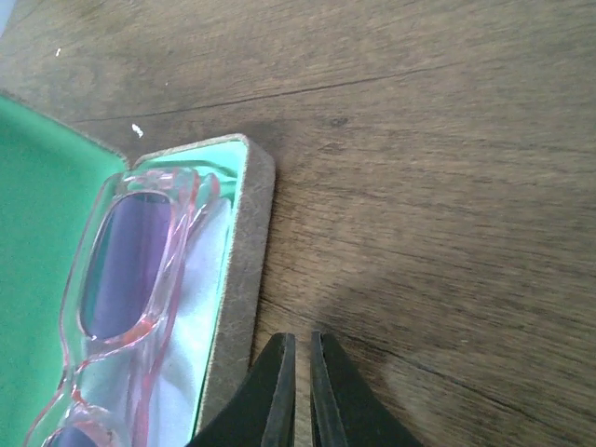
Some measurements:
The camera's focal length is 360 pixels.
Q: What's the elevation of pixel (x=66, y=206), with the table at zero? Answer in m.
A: 0.038
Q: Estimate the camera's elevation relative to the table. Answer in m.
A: 0.093
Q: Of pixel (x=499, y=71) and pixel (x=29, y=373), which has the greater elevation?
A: pixel (x=29, y=373)
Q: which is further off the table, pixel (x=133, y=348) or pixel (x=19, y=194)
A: pixel (x=19, y=194)
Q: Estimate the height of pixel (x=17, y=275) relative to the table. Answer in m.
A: 0.044
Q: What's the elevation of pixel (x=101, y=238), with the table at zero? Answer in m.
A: 0.029
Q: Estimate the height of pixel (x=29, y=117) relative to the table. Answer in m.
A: 0.059
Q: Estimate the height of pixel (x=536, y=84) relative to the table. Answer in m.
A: 0.000
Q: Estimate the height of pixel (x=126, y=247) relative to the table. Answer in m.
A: 0.023
